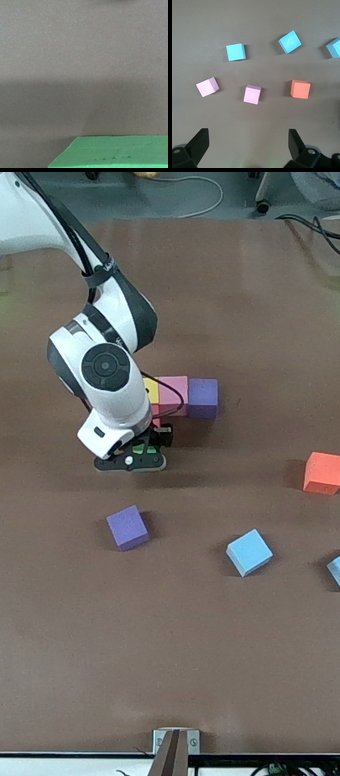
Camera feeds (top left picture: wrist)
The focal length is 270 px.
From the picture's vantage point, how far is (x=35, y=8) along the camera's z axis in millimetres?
183

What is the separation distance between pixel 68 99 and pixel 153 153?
75 millimetres

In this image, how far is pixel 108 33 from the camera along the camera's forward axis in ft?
0.559

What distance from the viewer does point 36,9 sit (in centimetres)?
18.2

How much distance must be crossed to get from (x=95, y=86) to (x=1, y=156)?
0.277 ft

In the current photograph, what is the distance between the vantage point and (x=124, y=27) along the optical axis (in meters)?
0.168

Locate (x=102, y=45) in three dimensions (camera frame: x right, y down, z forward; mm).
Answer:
(12, -24, 172)

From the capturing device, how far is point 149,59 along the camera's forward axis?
0.165 metres

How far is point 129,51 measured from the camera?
168mm

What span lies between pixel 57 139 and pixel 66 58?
0.055 m

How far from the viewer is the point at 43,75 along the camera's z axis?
185 millimetres

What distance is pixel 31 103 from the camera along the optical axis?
0.189 meters

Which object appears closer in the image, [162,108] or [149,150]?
[149,150]

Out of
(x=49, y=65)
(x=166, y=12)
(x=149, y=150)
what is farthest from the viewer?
(x=49, y=65)

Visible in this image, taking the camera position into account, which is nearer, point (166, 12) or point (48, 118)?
point (166, 12)

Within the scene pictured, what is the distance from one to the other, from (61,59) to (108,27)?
37 mm

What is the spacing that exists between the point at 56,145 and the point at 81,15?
3.42 inches

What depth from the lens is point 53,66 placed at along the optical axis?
0.183m

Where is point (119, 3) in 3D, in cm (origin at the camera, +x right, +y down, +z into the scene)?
(2.2, -4.9, 16.7)

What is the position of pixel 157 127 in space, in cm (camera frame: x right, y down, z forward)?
(4.7, 2.8, 16.7)

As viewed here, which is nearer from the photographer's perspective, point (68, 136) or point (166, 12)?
point (166, 12)

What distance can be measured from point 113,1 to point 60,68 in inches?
2.11

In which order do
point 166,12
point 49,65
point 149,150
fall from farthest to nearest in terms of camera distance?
point 49,65 → point 166,12 → point 149,150
